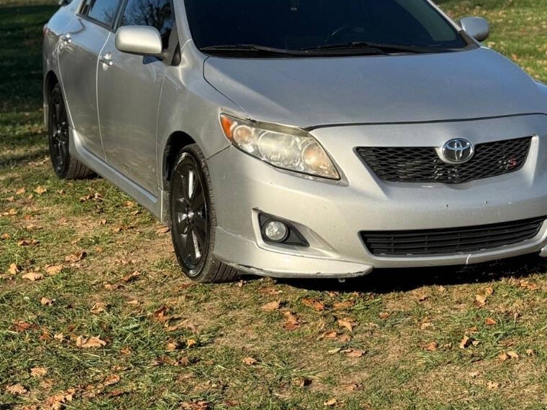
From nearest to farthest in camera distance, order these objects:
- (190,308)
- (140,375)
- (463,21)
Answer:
1. (140,375)
2. (190,308)
3. (463,21)

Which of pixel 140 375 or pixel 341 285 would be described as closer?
pixel 140 375

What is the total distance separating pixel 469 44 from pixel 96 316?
8.99ft

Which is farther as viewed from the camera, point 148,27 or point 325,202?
point 148,27

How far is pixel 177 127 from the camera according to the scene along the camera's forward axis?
5614 mm

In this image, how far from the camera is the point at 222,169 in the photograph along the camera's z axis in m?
5.18

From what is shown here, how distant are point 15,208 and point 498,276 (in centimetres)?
355

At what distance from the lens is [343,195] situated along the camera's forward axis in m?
4.88

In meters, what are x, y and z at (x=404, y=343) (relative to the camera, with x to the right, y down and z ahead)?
(0.58, 0.61, 4.83)

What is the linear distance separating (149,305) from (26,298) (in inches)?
26.4

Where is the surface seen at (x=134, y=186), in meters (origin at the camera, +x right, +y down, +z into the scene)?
(-0.83, -0.11, 6.46)

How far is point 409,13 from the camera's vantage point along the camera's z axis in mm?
6517

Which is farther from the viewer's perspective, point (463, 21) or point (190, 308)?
point (463, 21)

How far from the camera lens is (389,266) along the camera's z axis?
5.05m

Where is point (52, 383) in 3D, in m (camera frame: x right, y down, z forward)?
(-0.91, 0.73, 4.46)

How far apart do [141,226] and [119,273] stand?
992 mm

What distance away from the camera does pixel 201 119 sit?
17.6ft

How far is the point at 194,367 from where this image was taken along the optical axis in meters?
4.62

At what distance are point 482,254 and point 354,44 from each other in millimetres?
1502

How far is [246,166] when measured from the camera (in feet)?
16.5

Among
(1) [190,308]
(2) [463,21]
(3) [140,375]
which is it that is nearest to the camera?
(3) [140,375]

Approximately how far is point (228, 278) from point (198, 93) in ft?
3.14

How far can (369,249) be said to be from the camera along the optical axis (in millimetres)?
5006
